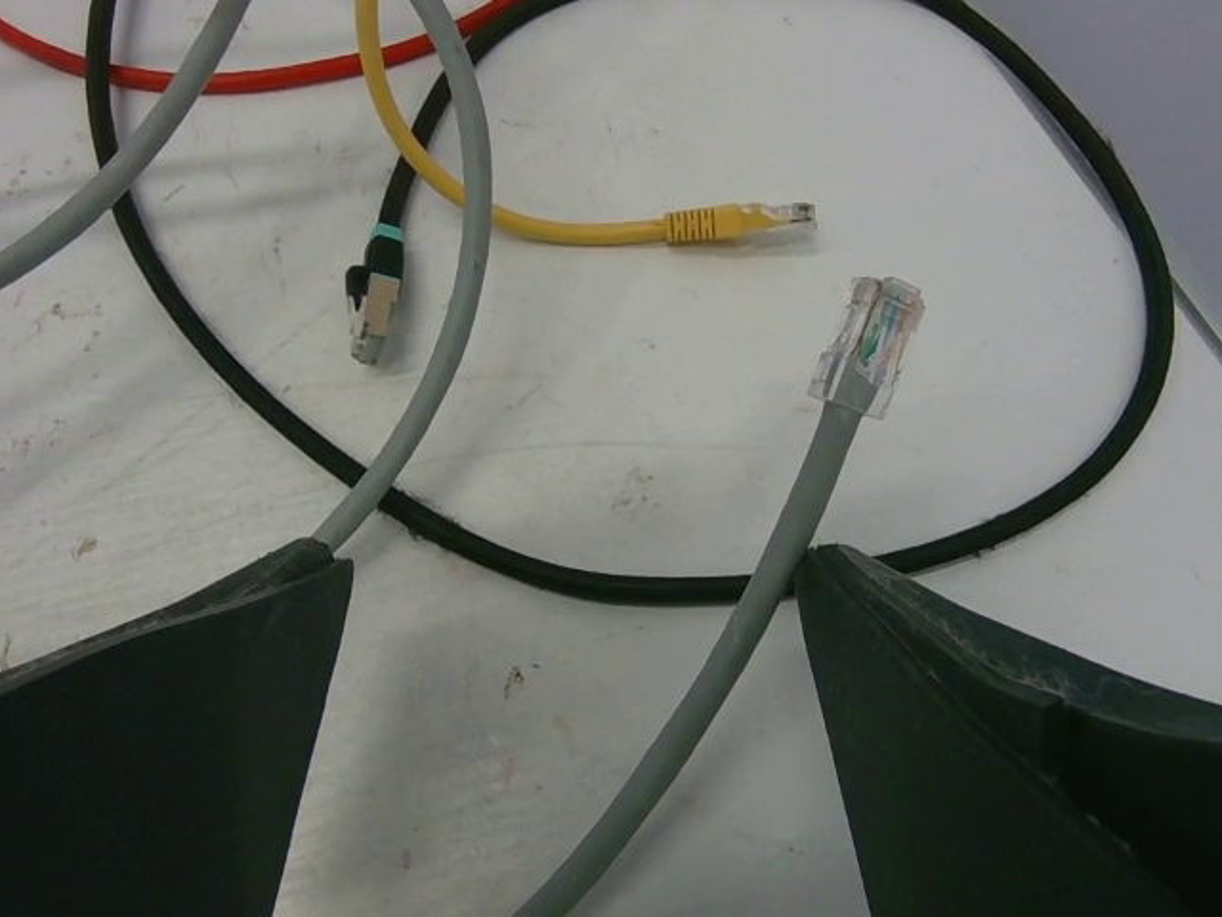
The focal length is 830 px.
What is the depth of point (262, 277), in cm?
23.6
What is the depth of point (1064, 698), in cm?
7.8
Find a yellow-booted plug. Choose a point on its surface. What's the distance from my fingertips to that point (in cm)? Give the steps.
Where the fingertips would meet: pixel (570, 559), depth ≈ 14.9 cm
Yellow-booted plug: pixel (732, 220), depth ≈ 24.1 cm
Forward = object depth - fingertip depth = 24.1 - 14.9 = 9.2 cm
Right of the fingertips ≈ 4.5 cm
Down from the fingertips ≈ -8.7 cm
Total distance = √(forward² + right² + down²) = √(9.2² + 4.5² + (-8.7)²) = 13.4 cm
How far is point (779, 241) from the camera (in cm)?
25.5
